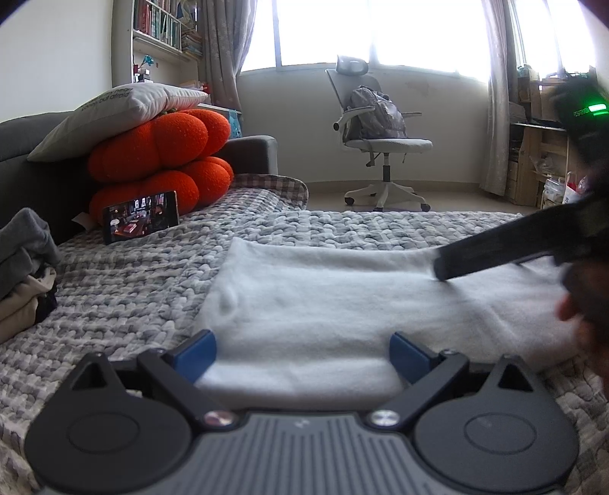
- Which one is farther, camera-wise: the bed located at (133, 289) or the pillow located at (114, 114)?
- The pillow is farther.
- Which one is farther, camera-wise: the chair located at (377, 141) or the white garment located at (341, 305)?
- The chair is farther.
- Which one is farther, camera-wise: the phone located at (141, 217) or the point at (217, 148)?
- The point at (217, 148) is farther.
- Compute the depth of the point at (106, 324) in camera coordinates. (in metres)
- 0.23m or so.
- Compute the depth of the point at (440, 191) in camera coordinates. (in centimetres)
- Its depth is about 216cm.
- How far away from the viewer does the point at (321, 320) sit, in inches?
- The depth is 6in.
